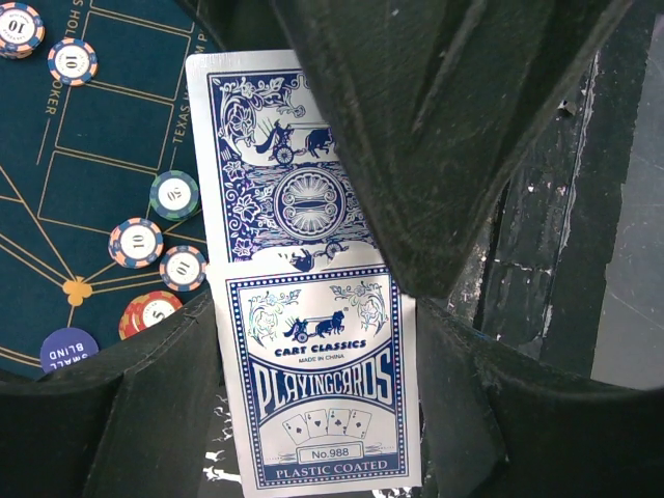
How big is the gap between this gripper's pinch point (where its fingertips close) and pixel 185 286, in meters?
0.23

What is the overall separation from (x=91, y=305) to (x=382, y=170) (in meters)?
0.35

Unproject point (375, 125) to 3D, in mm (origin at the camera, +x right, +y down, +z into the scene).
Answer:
(9, -22, 70)

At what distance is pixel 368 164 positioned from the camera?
7.3 centimetres

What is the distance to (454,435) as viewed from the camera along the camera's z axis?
0.304 ft

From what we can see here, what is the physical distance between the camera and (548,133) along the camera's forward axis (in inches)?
15.74

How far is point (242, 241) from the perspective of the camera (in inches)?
4.81

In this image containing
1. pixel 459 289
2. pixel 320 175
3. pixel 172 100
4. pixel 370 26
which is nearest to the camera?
pixel 370 26

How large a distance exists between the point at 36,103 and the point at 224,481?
36.9 centimetres

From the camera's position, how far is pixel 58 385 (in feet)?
0.21

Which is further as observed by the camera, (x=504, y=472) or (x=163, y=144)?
(x=163, y=144)

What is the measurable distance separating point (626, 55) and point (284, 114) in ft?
1.50

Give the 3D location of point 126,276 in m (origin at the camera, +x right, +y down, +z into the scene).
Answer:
(-0.171, 0.021, 0.349)

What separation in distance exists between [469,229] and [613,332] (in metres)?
0.42

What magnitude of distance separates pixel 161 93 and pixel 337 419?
0.33 meters

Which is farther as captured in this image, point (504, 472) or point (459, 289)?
point (459, 289)

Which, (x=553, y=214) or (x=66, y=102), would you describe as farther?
(x=553, y=214)

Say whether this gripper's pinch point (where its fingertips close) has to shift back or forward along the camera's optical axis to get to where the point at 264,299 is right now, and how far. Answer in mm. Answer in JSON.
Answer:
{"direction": "back", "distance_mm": 24}

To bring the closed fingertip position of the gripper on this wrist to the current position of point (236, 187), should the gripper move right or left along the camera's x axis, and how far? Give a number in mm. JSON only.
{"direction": "left", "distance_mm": 24}

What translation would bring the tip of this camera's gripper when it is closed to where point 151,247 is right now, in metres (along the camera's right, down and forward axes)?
(-0.141, -0.022, 0.186)

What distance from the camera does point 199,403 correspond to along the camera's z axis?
0.348 feet

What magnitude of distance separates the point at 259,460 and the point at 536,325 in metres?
0.34

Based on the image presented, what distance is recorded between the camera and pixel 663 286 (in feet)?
1.33

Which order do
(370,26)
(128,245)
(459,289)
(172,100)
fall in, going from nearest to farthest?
(370,26) < (128,245) < (172,100) < (459,289)

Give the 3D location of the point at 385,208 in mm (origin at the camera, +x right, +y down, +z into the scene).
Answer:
(12, -8, 77)

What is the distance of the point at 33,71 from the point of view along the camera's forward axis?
0.34 metres

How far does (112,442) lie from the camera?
0.205ft
